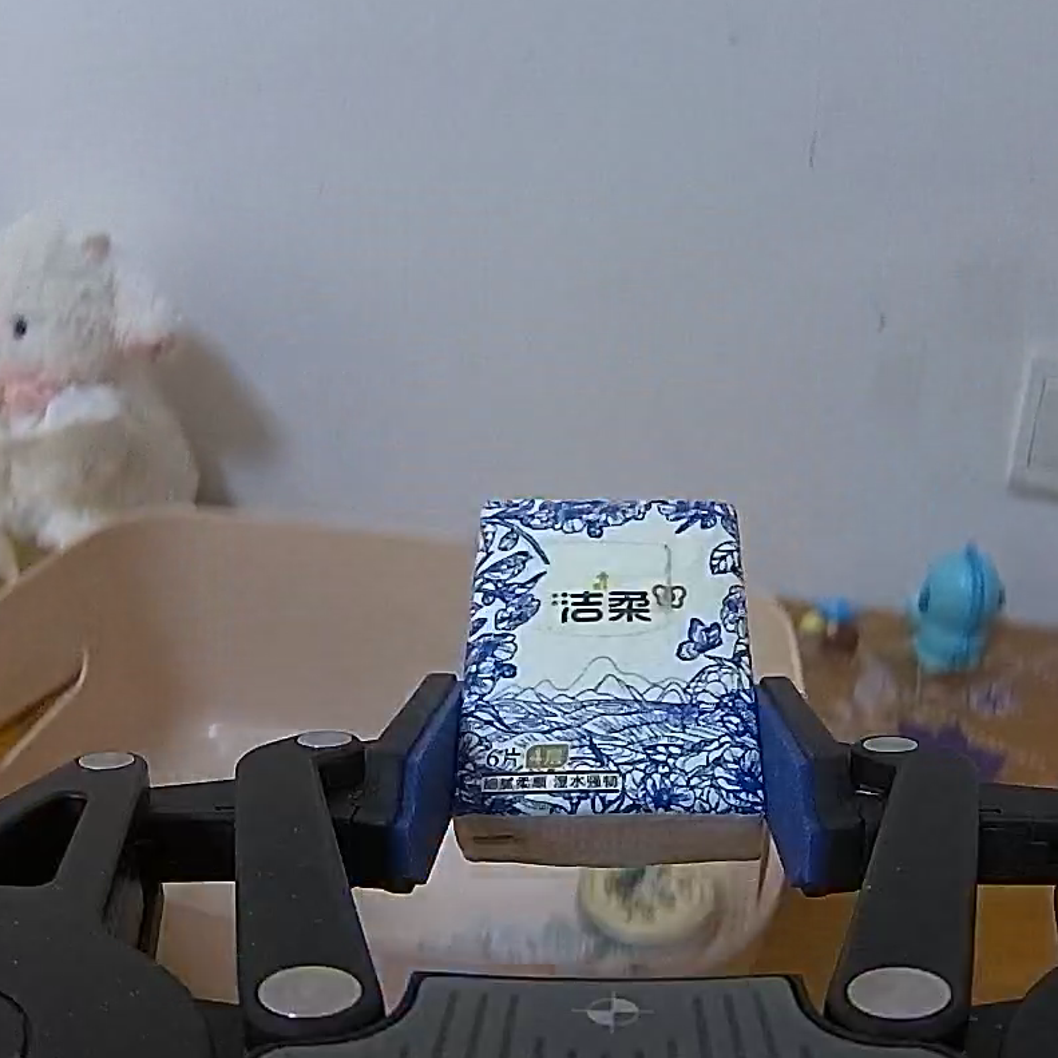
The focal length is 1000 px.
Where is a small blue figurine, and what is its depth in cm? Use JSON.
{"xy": [957, 602], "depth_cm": 51.7}
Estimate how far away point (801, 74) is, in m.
0.493
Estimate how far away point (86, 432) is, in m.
0.503
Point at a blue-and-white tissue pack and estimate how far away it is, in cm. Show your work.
Location: (607, 741)
Endpoints: (463, 682), (752, 682)
Size in the image = 752 - 463 = 289 px
Actual size ≈ 4.0 cm
Depth = focal length * actual size / size in the image = 1000 * 4.0 / 289 = 13.8 cm
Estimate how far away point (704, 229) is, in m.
0.534
